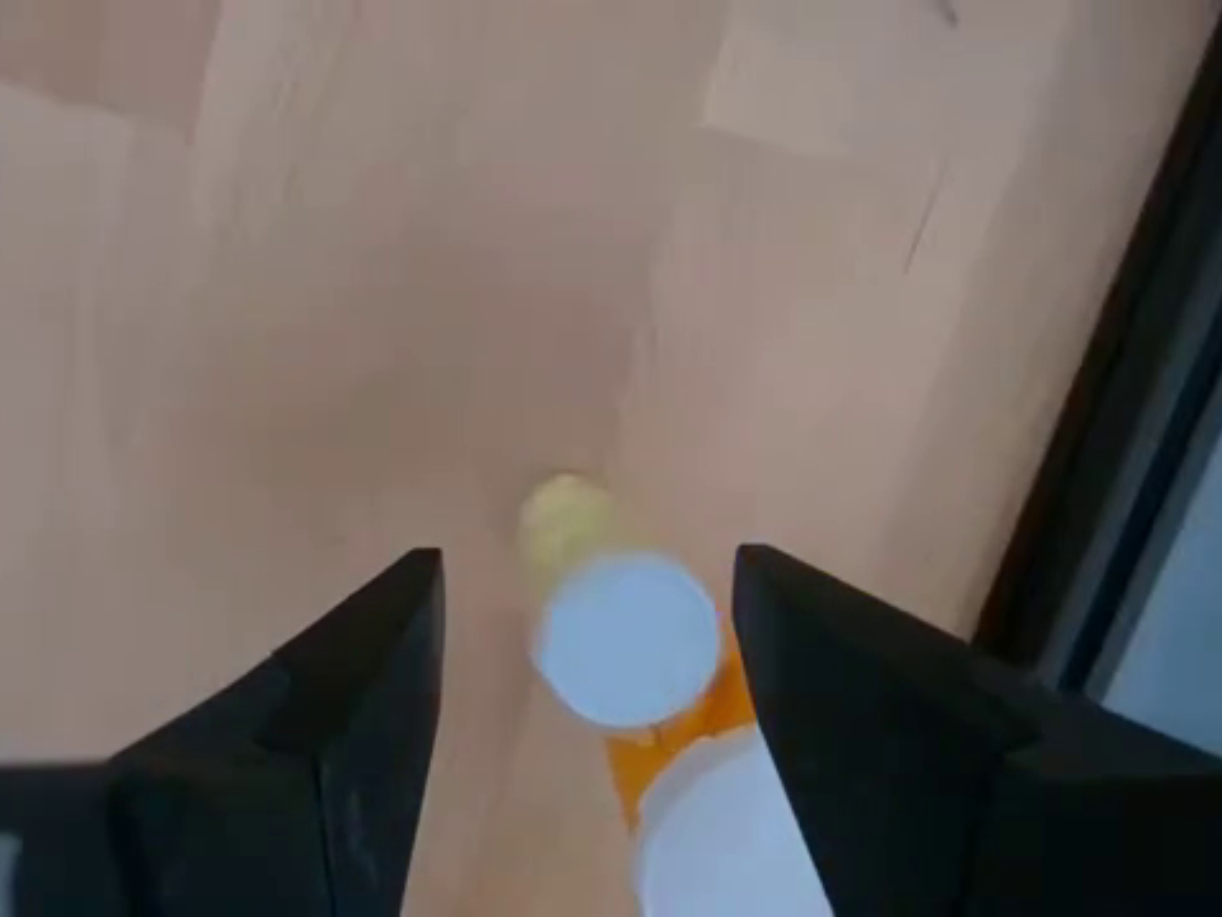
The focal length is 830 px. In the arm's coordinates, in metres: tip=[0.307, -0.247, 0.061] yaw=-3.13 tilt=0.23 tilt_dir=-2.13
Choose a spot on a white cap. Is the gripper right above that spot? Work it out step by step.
White cap: pixel (627, 640)
Spot straight below the gripper: (571, 565)
Offset right in the picture ≈ 0.008 m
Offset up in the picture ≈ -0.012 m
Picture right, in the arm's axes = (cos(yaw), sin(yaw)) = (cos(-3.13), sin(-3.13)) = (-1.000, -0.012)
Picture up, in the arm's axes = (-sin(yaw), cos(yaw)) = (0.012, -1.000)
Move = offset right * picture right + offset up * picture up = 0.008 * (-1.000, -0.012) + (-0.012) * (0.012, -1.000) = (-0.008, 0.012) m
Target = tip + move = (0.307, -0.247) + (-0.008, 0.012) = (0.299, -0.235) m
Length of the move = sqrt((-0.008)^2 + 0.012^2) = 0.014 m
Lined up (within 0.02 m)? 0.014 < 0.02, so yes
